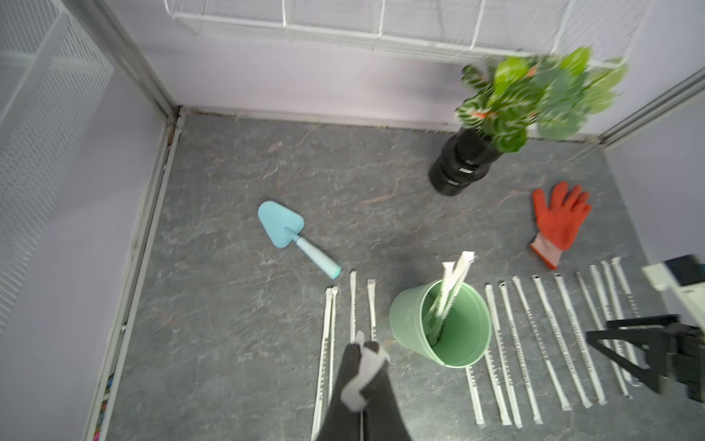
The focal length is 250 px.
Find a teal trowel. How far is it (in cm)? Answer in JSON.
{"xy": [282, 222], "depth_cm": 50.5}
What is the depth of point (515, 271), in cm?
54.3
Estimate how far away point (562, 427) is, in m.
0.45
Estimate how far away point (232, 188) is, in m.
0.53
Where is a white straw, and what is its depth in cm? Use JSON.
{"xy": [556, 276], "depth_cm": 54.8}
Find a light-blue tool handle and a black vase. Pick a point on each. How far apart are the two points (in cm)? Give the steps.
Light-blue tool handle: pixel (331, 268), depth ~ 46.4 cm
Black vase: pixel (468, 153), depth ~ 45.5 cm
Gap in the image plane ~ 32.1 cm
Depth gap = 46.4 - 45.5 = 0.9 cm
Distance = sqrt(gap in the image plane**2 + depth gap**2) = sqrt(32.1**2 + 0.9**2) = 32.1 cm
